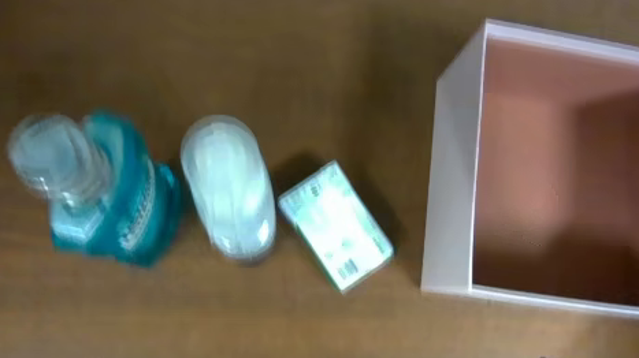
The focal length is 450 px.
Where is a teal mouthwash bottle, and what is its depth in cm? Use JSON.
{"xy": [84, 166], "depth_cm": 20.0}
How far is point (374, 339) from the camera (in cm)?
36.3
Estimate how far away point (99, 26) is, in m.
0.380
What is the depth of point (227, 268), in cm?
36.0
